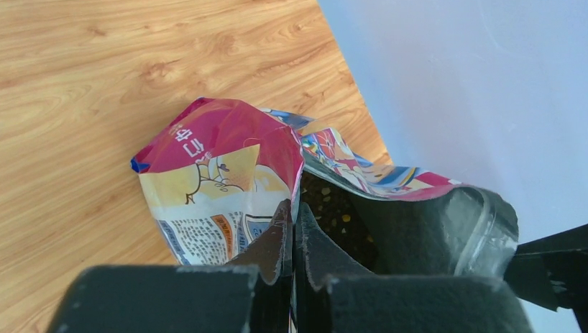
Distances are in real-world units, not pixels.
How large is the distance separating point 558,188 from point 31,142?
2.462ft

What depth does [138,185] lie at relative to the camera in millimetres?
355

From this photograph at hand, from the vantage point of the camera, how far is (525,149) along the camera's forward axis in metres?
0.529

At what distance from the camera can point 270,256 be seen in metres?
0.082

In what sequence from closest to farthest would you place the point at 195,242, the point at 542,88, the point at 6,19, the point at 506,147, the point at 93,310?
1. the point at 93,310
2. the point at 195,242
3. the point at 6,19
4. the point at 542,88
5. the point at 506,147

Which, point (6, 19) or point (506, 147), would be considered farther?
point (506, 147)

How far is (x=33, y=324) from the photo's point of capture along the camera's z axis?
0.282 m

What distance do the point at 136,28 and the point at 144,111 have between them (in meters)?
0.106

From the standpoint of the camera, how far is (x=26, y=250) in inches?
11.30

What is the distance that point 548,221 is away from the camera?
22.10 inches

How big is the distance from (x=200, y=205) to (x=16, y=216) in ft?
0.614

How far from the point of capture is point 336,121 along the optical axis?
1.889ft

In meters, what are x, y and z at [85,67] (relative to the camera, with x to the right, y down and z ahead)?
(-0.229, -0.109, 0.341)

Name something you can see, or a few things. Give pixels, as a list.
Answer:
- bag (217, 161)

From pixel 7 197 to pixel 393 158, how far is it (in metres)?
0.657

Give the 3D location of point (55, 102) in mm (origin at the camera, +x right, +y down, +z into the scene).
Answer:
(-245, -66, 320)

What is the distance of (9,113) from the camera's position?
0.296m

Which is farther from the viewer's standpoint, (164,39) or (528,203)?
(528,203)
